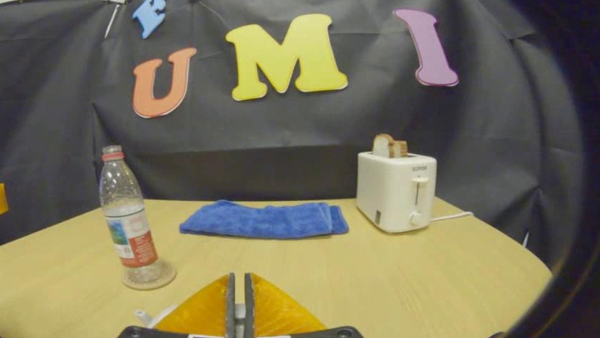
Question: Find a folded blue towel and give the pixel. Answer "n/a" if you can't see it.
Answer: (265, 220)

Question: Where in the image can you see the round coaster? Answer "n/a" if you can't see it.
Answer: (150, 280)

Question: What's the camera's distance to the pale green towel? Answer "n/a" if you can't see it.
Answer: n/a

Question: At which pixel can you see the white toaster, and how far away, in cm? Answer "n/a" if you can't see it.
Answer: (396, 190), 43.7 cm

